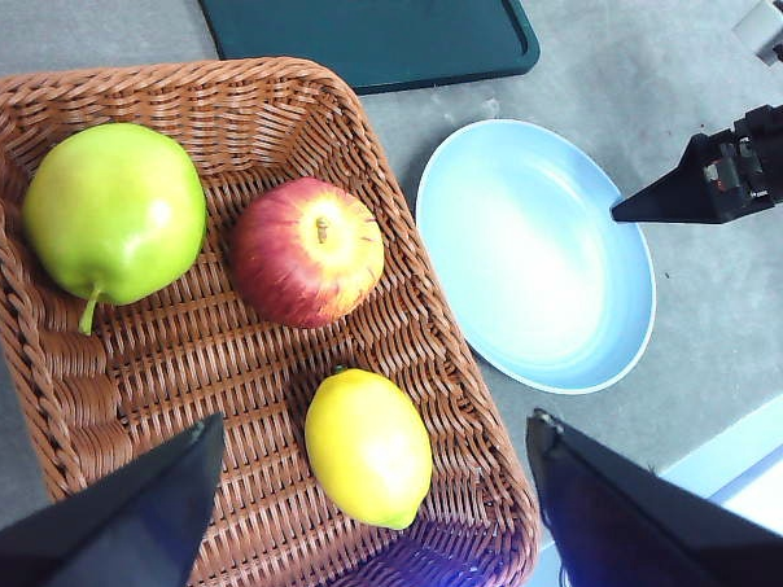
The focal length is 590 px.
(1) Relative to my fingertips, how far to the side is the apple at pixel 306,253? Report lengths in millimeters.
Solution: left by 32
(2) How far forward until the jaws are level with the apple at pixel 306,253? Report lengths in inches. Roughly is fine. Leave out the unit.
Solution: 6
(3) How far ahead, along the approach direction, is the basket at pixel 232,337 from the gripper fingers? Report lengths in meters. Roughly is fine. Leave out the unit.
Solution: 0.17
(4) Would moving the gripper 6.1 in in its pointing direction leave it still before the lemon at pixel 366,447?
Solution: No.
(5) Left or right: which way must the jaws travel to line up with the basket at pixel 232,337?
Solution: left
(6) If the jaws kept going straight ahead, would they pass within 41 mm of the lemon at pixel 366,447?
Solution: No.
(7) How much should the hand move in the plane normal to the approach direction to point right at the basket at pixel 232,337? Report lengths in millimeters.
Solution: left by 77 / down by 50
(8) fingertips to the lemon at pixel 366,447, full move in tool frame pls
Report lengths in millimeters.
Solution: left by 5 / down by 80 / forward by 113
